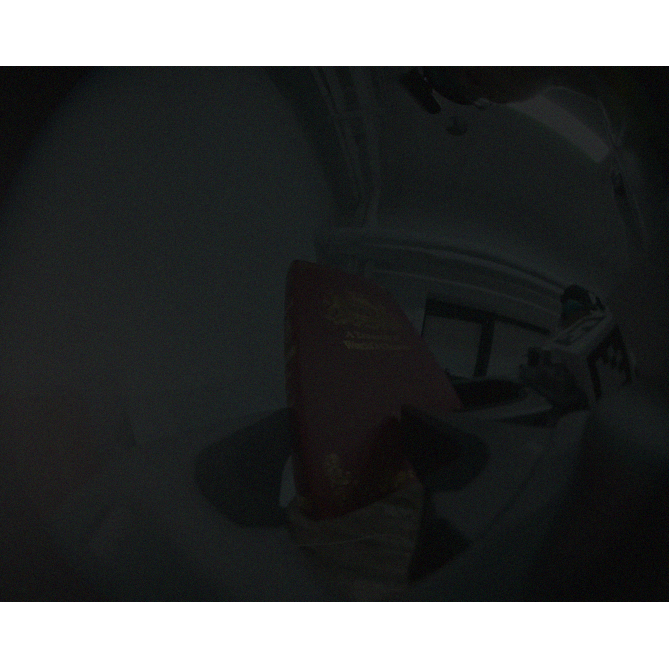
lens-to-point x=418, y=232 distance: 1.10 meters
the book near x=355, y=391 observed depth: 0.10 meters
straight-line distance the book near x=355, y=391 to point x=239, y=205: 1.05 meters
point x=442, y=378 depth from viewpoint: 0.13 meters
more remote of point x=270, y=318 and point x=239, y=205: point x=270, y=318
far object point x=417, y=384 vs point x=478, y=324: point x=478, y=324
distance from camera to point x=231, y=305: 0.78 meters
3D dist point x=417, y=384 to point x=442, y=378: 0.04 meters
